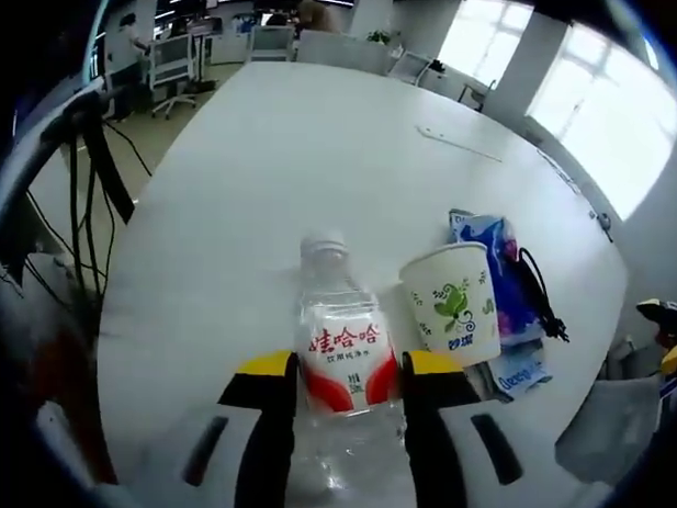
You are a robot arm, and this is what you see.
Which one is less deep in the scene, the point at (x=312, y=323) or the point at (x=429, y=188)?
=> The point at (x=312, y=323)
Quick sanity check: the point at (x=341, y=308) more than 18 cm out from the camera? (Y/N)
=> N
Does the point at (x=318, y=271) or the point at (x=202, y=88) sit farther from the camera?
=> The point at (x=202, y=88)
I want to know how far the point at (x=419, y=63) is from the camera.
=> About 173.7 cm
